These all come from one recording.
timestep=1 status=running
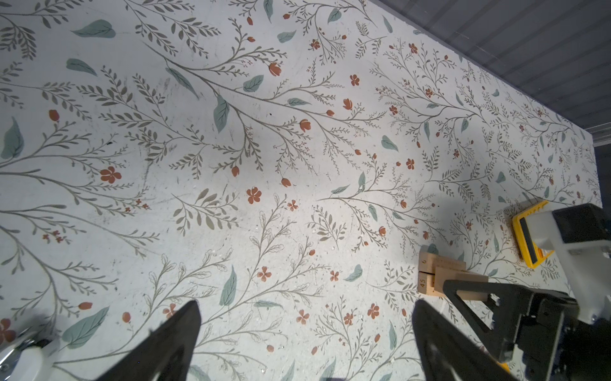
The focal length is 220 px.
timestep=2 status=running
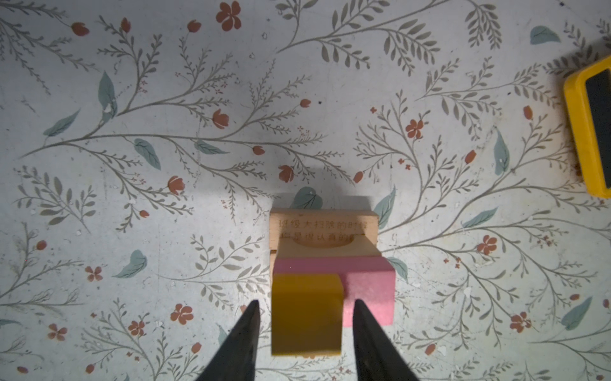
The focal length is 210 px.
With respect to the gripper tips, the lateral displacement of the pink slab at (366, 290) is three centimetres to the right.
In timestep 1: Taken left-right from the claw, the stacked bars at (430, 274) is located seventeen centimetres to the right.
